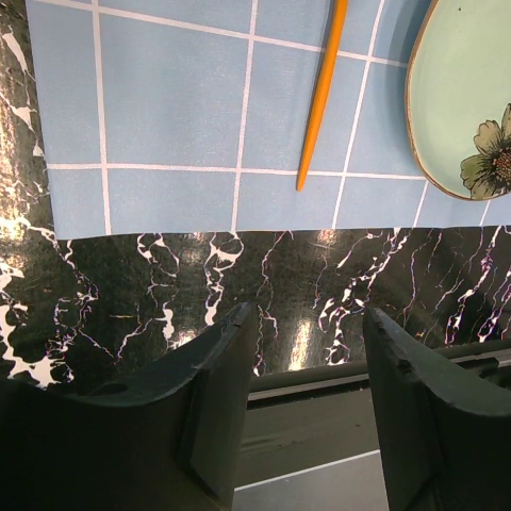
Q1. As the image shows it, is the slim orange utensil at (336,18) left or right of the pale green flower-printed plate at (507,73)?
A1. left

Q2. If the gripper were moved 0.4m forward, would its fingertips pass beyond the slim orange utensil at (336,18)? True or false?
A2. true

